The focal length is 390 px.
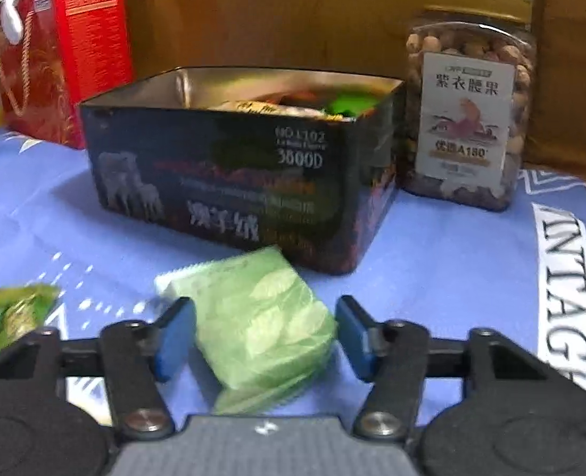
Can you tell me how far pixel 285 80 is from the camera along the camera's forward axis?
0.28 metres

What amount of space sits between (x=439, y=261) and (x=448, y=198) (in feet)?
0.24

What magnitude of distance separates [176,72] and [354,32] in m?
0.16

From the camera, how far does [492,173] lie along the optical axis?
239mm

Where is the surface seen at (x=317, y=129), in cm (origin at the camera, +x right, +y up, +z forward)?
(1.1, 4.6, 16.3)

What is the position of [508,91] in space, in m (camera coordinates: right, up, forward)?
(0.136, 0.088, 0.208)

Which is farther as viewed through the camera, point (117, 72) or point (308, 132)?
point (117, 72)

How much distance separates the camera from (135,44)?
1.389 ft

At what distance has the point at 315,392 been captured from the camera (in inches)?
5.66

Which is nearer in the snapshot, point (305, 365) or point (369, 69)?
point (305, 365)

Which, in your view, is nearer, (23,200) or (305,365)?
(305,365)

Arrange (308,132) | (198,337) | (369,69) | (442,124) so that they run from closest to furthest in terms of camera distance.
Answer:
1. (198,337)
2. (308,132)
3. (442,124)
4. (369,69)

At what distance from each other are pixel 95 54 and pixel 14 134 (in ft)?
0.58

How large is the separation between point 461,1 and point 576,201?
161mm

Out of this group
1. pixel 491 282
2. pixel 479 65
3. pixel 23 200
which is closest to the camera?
pixel 491 282

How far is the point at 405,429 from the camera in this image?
0.192 feet

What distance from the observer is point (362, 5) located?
0.30 metres

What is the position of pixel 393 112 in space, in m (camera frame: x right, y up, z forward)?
(0.060, 0.072, 0.218)

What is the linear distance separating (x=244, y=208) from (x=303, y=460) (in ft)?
0.53

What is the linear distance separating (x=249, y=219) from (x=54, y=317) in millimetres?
118

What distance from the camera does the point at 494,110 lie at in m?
0.22

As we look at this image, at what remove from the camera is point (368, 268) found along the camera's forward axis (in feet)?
0.68

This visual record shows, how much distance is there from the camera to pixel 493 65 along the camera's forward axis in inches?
8.05
